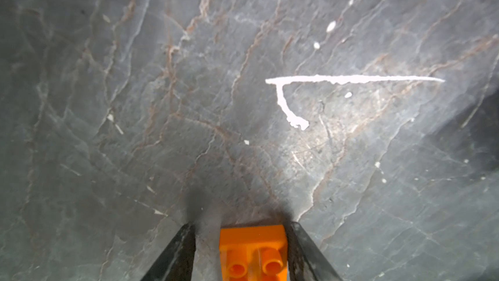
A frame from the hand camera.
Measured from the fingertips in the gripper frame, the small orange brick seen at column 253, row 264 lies 0.2 inches right, 0.2 inches down and 0.4 inches back.
